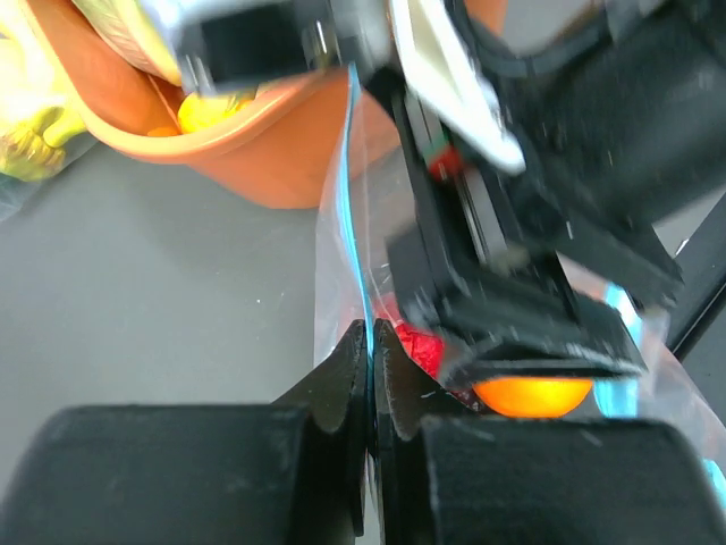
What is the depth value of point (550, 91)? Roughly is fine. Maybe 4 in.
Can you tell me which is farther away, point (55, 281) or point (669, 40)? Point (55, 281) is the farther one.
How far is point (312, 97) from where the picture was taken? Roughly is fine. I'd say 8 in.
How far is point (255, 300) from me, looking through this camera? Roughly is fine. Point (255, 300) sits about 14 in away.
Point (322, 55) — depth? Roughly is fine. 3 in.
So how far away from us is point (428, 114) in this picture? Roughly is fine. 4 in.
